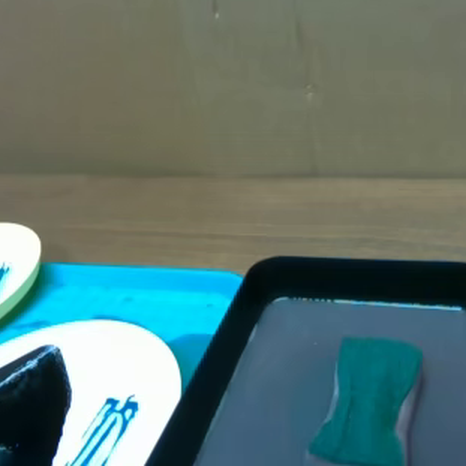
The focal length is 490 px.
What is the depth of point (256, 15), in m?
0.581
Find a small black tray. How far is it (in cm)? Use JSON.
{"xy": [447, 285], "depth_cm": 37.4}
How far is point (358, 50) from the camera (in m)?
0.569
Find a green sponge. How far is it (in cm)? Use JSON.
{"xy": [360, 438], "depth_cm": 25.7}
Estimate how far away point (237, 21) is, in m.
0.590
